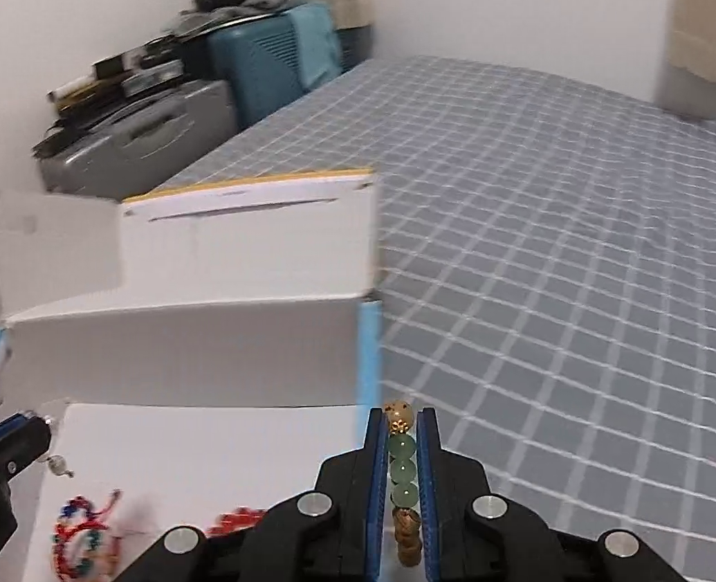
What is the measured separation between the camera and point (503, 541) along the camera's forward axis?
0.193ft

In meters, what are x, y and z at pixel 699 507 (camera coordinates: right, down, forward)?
(0.262, 0.167, 0.219)

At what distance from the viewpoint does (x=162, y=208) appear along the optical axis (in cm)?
49.7

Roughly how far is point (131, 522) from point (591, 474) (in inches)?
14.39

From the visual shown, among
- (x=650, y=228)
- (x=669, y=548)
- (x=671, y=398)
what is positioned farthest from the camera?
(x=650, y=228)

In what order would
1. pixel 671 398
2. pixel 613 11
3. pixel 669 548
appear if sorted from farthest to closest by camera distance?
1. pixel 613 11
2. pixel 671 398
3. pixel 669 548

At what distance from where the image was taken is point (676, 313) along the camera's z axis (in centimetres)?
38.9

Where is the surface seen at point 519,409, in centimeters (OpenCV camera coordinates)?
(13.1, 9.7, 32.3)

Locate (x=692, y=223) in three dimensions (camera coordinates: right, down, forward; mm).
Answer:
(528, -120, 523)

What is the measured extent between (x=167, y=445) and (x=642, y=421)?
1.352 feet

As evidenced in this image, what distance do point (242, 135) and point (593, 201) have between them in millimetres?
724

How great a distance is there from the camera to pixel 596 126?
759 mm

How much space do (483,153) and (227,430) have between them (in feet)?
2.054

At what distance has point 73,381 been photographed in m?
0.336

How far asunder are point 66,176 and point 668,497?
3.206 ft

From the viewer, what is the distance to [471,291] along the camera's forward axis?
44.6 centimetres

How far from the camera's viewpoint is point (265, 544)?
0.061m

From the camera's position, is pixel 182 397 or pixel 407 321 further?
pixel 407 321

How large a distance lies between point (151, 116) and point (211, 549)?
36.34 inches

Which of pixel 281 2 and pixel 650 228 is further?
pixel 281 2

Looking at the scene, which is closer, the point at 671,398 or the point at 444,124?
the point at 671,398

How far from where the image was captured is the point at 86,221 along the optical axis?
42.9 cm

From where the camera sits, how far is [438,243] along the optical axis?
0.520 m
